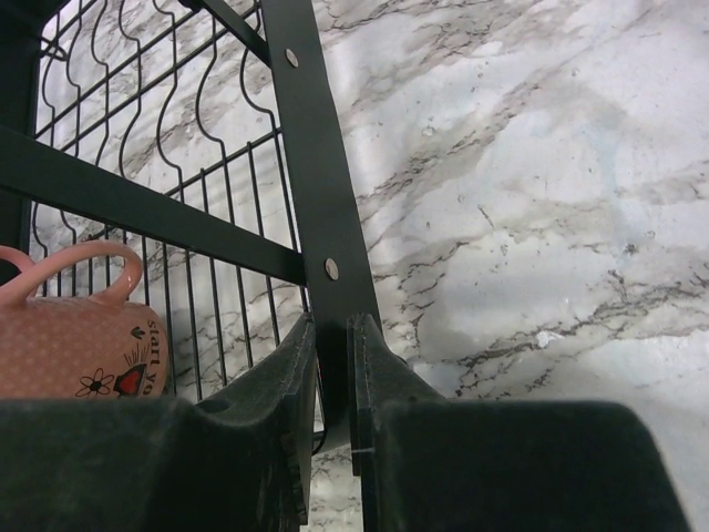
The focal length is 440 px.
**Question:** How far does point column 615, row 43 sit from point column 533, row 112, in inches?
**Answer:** 1.6 inches

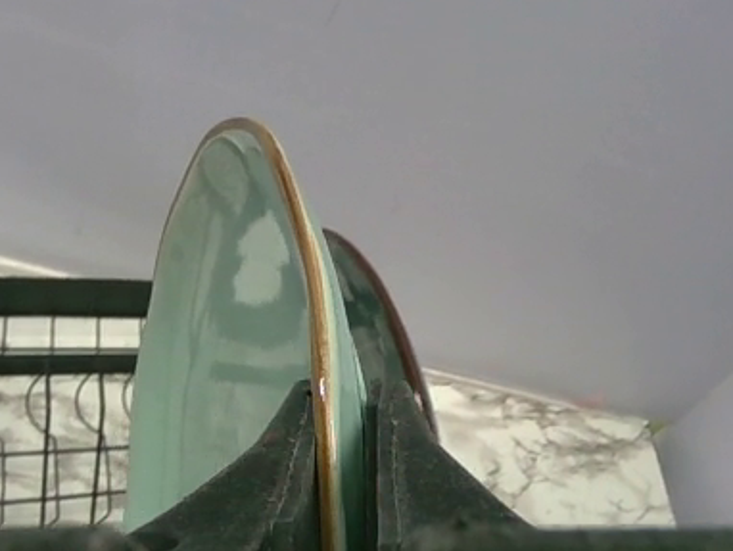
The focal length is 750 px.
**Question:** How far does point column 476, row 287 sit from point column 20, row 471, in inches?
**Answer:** 16.3 inches

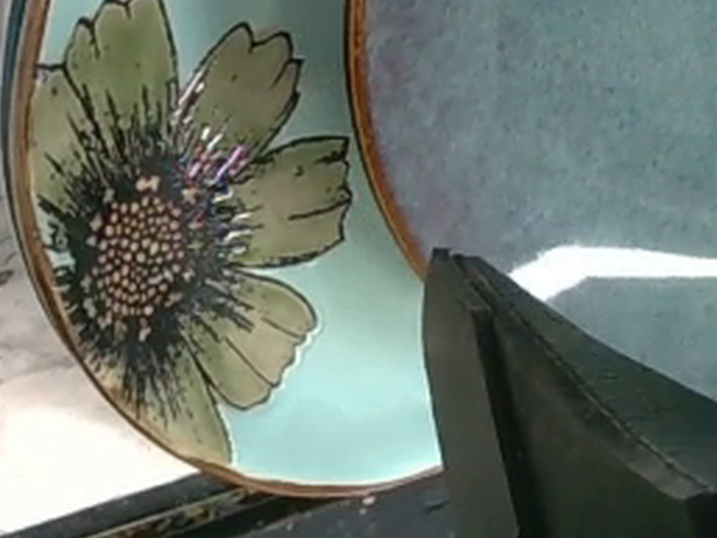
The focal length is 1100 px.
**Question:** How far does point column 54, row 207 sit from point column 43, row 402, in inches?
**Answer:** 3.4 inches

